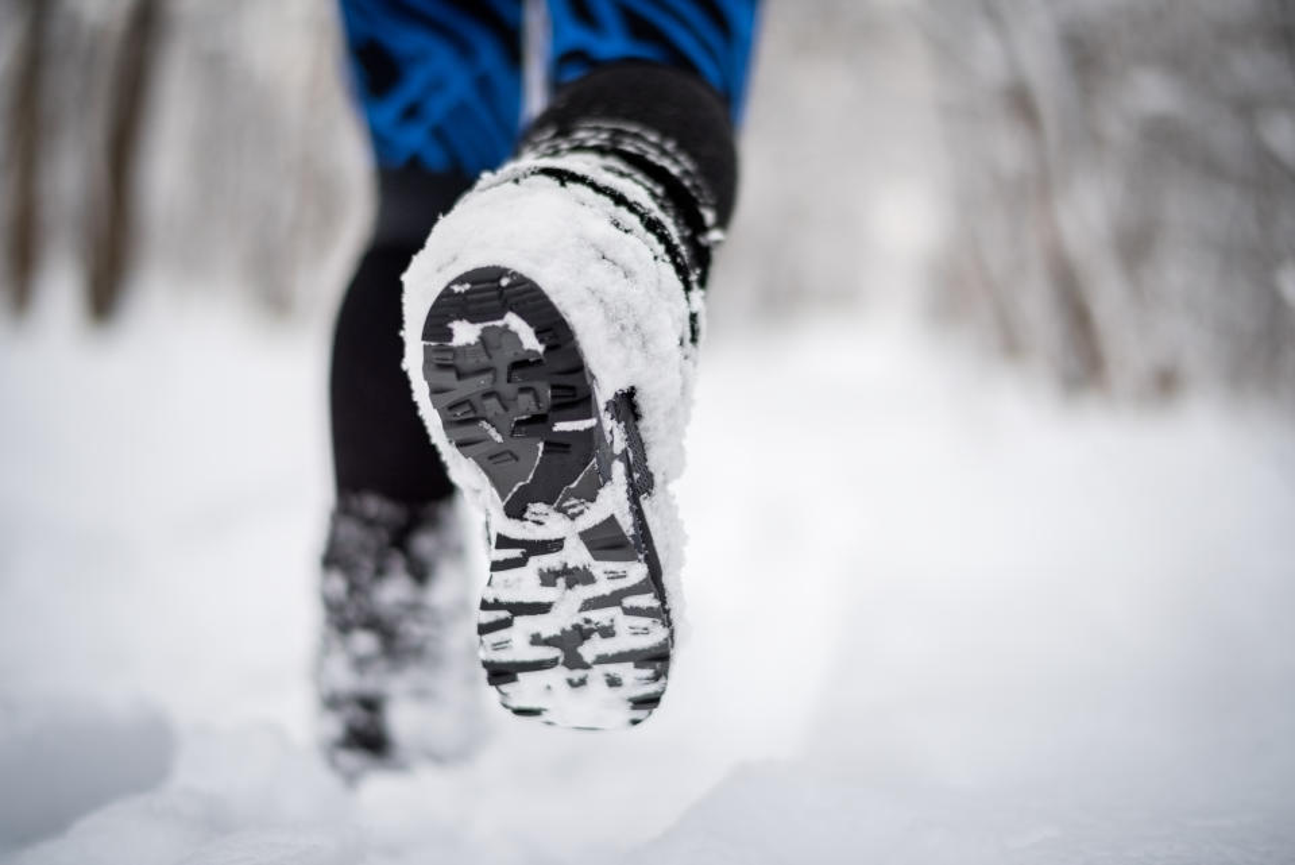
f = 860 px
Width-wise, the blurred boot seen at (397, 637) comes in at 12.3 cm.
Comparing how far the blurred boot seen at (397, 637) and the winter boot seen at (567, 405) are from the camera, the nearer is the winter boot.
